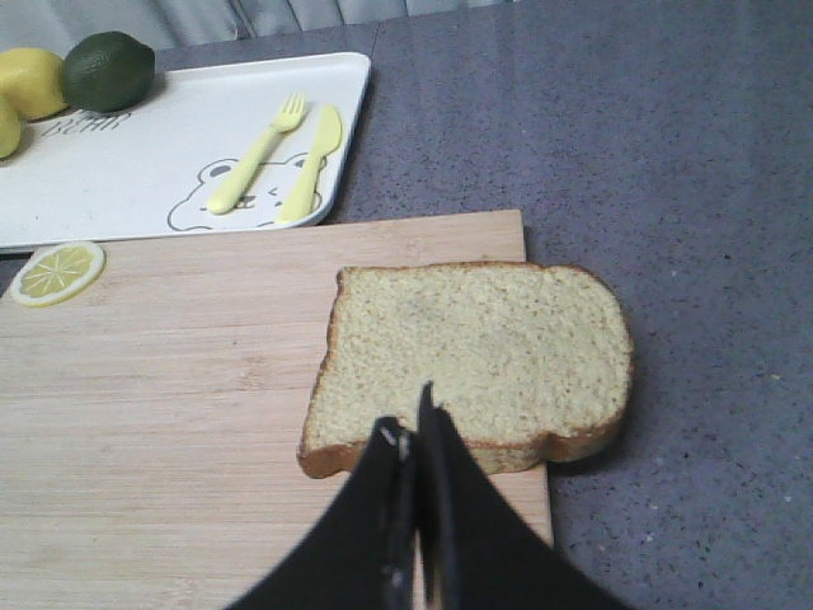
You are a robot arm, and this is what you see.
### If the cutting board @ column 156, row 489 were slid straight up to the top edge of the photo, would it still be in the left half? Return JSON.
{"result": "yes"}

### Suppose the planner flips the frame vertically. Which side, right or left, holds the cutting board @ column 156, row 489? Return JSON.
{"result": "left"}

